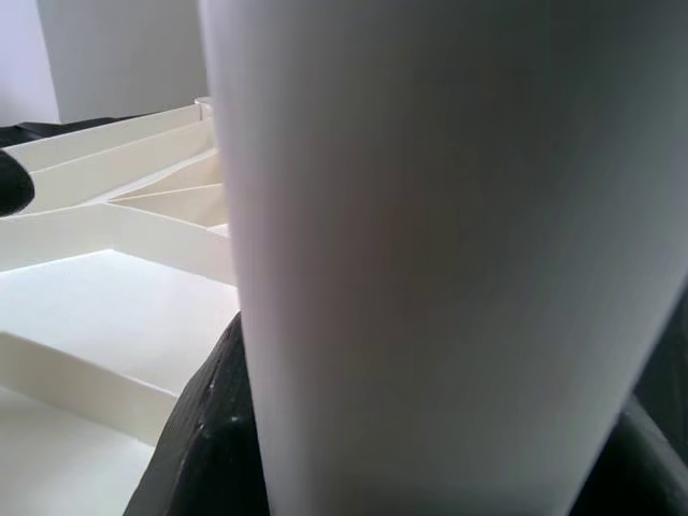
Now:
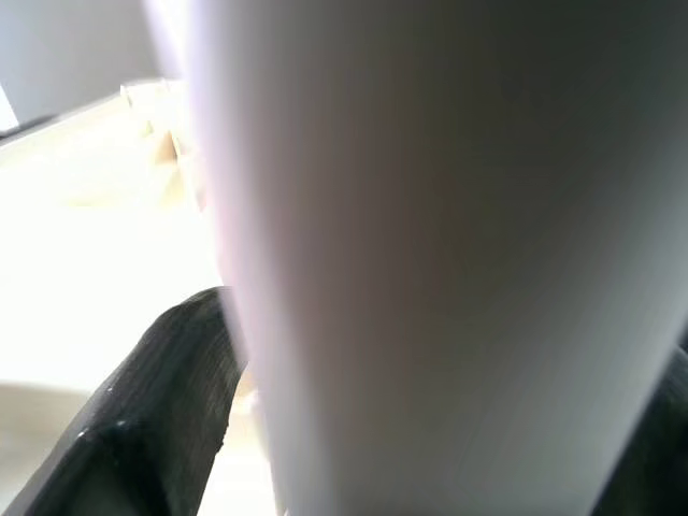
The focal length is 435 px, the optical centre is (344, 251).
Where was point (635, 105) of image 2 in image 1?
out of view
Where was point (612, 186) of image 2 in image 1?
out of view
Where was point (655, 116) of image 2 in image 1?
out of view
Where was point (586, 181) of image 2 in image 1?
out of view
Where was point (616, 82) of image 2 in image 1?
out of view
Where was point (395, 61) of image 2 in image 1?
out of view
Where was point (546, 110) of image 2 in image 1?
out of view
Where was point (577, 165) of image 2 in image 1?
out of view
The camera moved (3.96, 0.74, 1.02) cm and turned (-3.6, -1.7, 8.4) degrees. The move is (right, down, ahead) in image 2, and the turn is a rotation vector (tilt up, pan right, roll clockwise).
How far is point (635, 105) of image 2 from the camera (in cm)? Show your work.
Match in image 1: out of view, so can't triangulate
Depth by eye ≈ 4.0 cm
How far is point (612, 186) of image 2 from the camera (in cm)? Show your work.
Match in image 1: out of view, so can't triangulate
Depth by eye ≈ 4.4 cm
